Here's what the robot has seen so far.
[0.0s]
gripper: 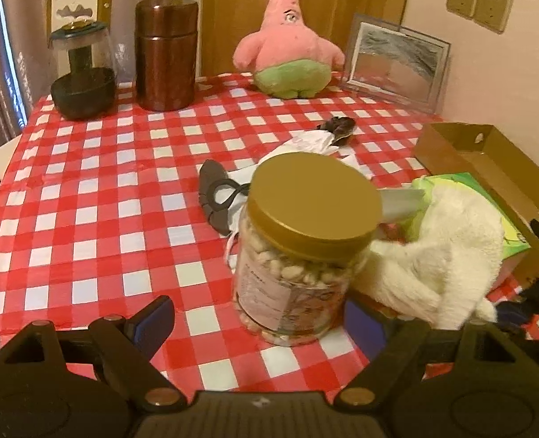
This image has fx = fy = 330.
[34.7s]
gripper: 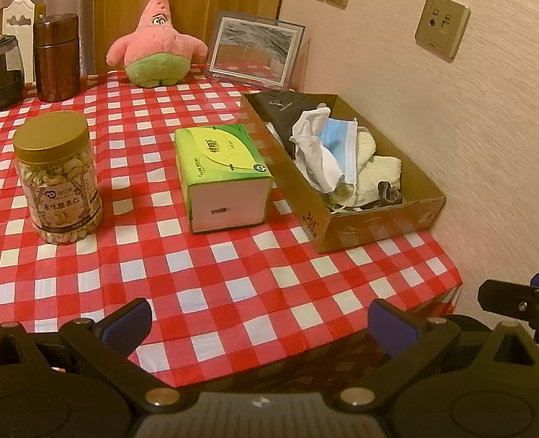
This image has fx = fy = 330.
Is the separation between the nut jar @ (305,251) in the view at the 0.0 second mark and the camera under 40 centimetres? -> Yes
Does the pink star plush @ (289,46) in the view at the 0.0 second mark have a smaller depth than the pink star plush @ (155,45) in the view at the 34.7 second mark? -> Yes
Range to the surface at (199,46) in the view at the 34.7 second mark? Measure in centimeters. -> 72.1
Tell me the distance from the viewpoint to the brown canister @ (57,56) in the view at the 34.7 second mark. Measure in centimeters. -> 54.8
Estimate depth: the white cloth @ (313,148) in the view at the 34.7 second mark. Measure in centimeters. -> 43.0
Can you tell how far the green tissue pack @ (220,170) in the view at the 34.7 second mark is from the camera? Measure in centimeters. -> 36.5
